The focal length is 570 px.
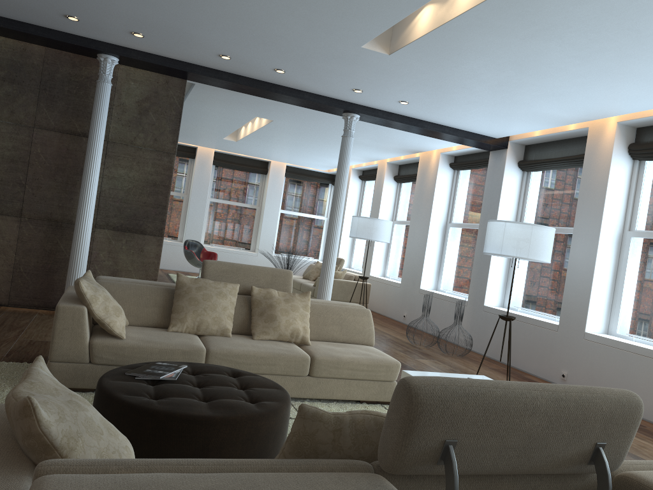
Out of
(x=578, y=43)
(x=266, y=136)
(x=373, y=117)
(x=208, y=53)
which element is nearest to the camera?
(x=578, y=43)

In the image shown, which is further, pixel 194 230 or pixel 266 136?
pixel 194 230

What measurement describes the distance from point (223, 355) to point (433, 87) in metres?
3.59

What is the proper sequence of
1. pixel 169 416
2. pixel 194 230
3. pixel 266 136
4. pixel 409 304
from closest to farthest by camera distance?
pixel 169 416 → pixel 409 304 → pixel 266 136 → pixel 194 230

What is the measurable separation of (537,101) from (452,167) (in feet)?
12.3

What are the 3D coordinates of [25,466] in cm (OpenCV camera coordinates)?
(-74, 55, 140)

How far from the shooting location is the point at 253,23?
16.0ft

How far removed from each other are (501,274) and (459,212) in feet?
5.84

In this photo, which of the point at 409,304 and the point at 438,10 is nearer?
the point at 438,10

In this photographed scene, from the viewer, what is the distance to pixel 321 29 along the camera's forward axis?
4.76 meters

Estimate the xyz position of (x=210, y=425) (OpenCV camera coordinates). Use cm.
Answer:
(-54, 84, 264)

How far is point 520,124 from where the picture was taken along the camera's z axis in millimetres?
6909

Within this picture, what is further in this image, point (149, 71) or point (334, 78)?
point (149, 71)

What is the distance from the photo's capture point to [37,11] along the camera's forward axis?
5373 mm

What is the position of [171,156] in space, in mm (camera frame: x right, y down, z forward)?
(-1851, -1057, 6770)

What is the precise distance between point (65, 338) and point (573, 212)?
599 centimetres

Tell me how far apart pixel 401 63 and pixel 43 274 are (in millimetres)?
4518

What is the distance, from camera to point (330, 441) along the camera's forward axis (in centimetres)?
151

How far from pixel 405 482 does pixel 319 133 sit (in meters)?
8.34

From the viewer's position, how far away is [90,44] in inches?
236

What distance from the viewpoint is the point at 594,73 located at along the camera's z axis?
482cm

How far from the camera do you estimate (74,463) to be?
1.24 meters

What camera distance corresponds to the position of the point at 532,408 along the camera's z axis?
1.49 metres
